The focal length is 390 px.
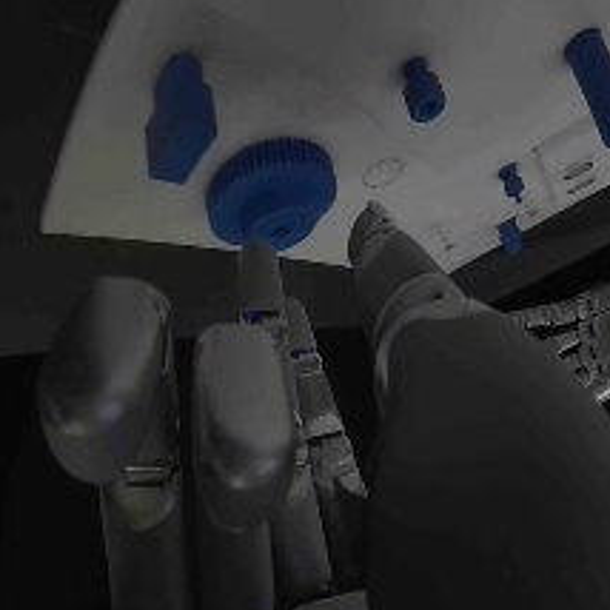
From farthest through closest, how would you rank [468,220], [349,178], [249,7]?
[468,220] → [349,178] → [249,7]

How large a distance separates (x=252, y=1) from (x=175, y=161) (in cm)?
4.2

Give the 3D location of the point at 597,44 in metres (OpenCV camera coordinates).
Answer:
(0.107, -0.088, 0.109)

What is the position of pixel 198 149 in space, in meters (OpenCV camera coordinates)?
(-0.032, -0.037, 0.111)

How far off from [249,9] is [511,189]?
8.04 inches

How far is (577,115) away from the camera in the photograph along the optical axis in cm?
18.5

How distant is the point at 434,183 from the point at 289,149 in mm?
112

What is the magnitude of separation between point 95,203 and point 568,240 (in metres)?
0.557

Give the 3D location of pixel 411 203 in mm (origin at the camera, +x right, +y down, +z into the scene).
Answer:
(69, -55, 244)

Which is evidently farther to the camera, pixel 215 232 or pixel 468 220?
pixel 468 220

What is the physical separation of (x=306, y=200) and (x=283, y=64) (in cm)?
5.5

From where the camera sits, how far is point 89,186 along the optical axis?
0.147 meters

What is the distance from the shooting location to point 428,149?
0.173 metres

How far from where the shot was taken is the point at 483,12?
4.13 inches

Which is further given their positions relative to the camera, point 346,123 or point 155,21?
point 346,123

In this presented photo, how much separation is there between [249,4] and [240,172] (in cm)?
6.9

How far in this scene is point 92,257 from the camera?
0.196 meters

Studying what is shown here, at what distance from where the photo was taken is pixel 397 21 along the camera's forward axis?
105mm

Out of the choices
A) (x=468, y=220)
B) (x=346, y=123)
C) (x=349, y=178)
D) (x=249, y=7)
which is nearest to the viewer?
(x=249, y=7)

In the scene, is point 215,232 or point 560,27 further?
point 215,232

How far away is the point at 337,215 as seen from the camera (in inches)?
9.20

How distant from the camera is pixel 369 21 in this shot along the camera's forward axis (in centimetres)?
10.4

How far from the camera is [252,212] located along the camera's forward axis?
167mm
